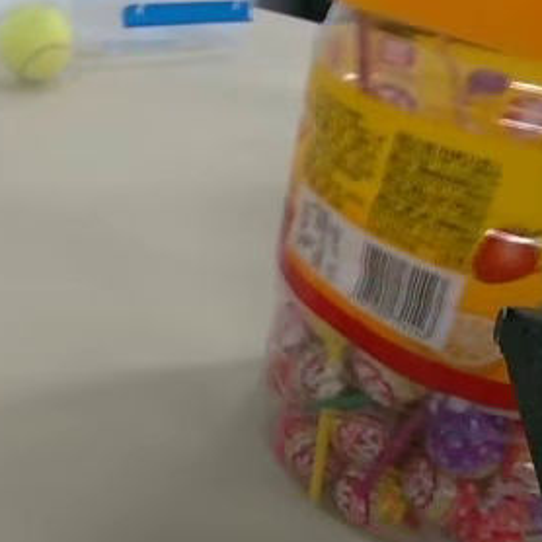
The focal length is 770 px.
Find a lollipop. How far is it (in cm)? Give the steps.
Position in the image: (466, 439)
Edges: (427, 427), (506, 456)
Size in the image = √((506 - 427)² + (456 - 427)²) = 84 px
Physical size ≈ 2.2 cm
Distance = focal length · physical size / size in the image = 770 · 2.2 / 84 = 20.2 cm
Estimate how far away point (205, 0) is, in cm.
69.1
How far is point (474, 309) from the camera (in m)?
0.18
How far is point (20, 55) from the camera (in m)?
0.55
